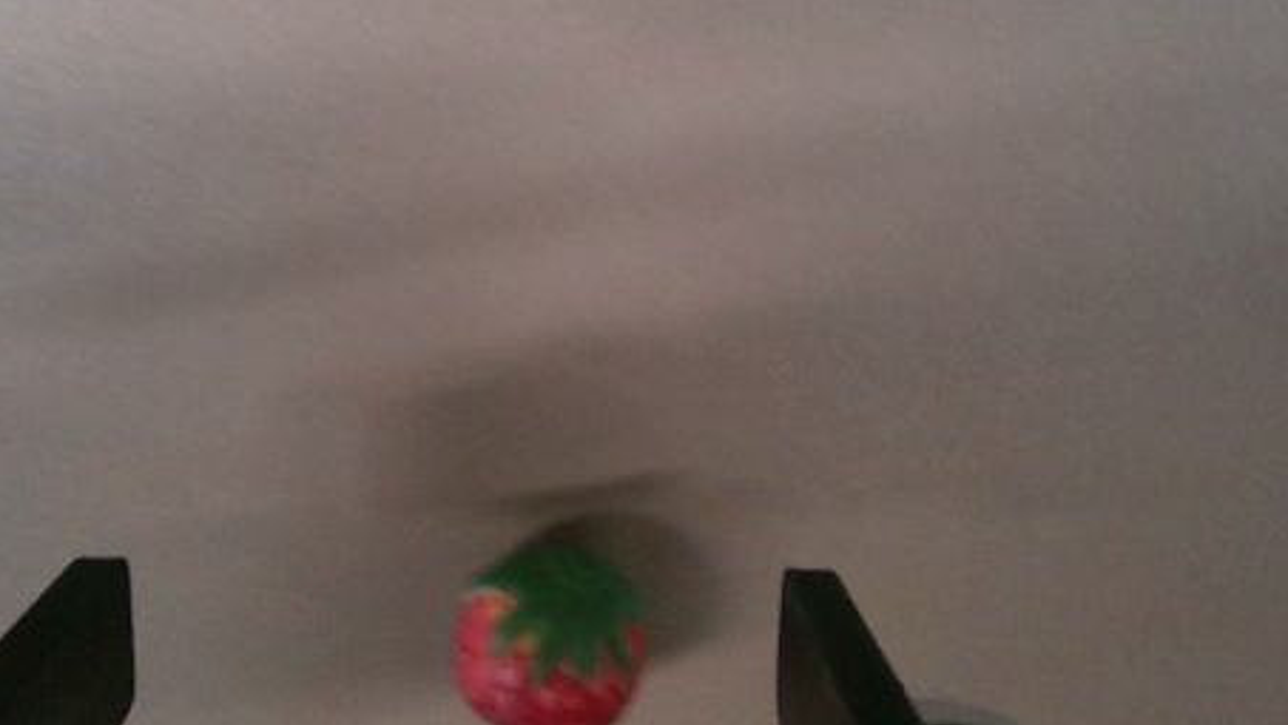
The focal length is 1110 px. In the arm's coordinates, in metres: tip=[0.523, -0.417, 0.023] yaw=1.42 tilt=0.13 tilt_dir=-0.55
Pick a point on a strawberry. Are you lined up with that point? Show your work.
Strawberry: pixel (553, 615)
Spot straight below the gripper: (472, 552)
Offset right in the image ≈ 0.014 m
Offset up in the image ≈ -0.004 m
Image right, in the arm's axes = (cos(yaw), sin(yaw)) = (cos(1.42), sin(1.42)) = (0.150, 0.989)
Image up, in the arm's axes = (-sin(yaw), cos(yaw)) = (-0.989, 0.150)
Move = offset right × image right + offset up × image up = 0.014 × (0.150, 0.989) + (-0.004) × (-0.989, 0.150) = (0.006, 0.013) m
Target = tip + move = (0.523, -0.417) + (0.006, 0.013) = (0.529, -0.404) m
Distance to move = √(0.006² + 0.013²) = 0.014 m
Lined up (within 0.02 m)? 0.014 < 0.02, so yes
